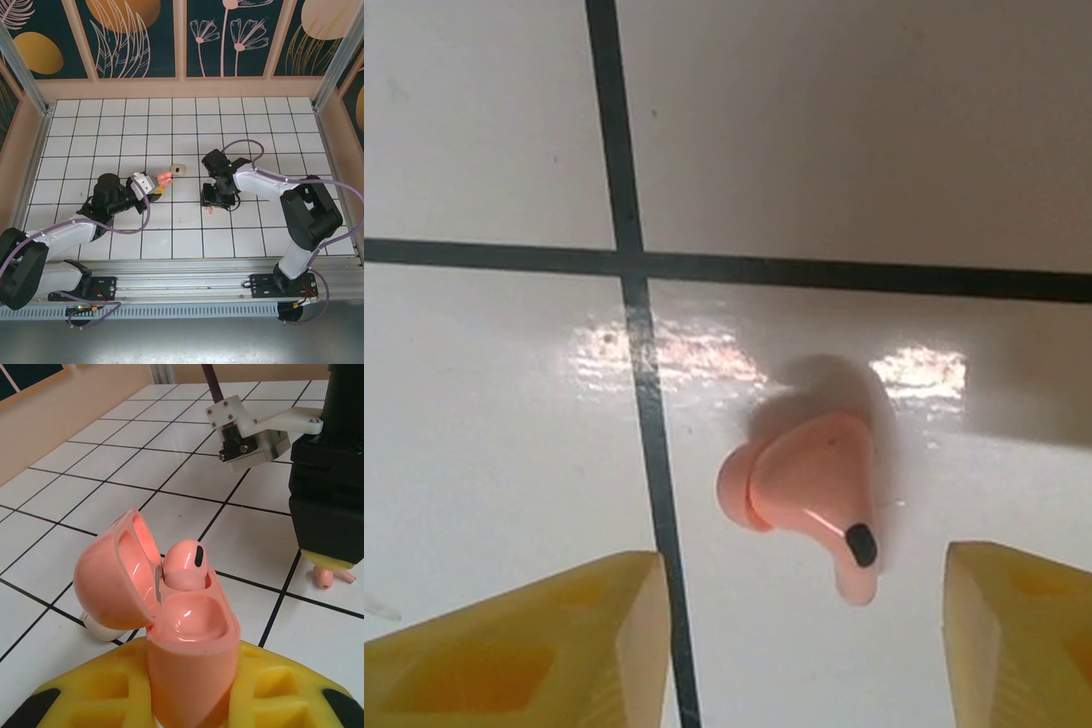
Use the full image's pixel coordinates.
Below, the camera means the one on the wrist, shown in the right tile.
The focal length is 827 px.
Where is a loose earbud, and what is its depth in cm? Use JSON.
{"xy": [801, 478], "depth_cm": 10.4}
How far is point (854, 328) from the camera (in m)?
0.11
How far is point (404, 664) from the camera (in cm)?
6.7
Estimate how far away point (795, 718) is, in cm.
13.9
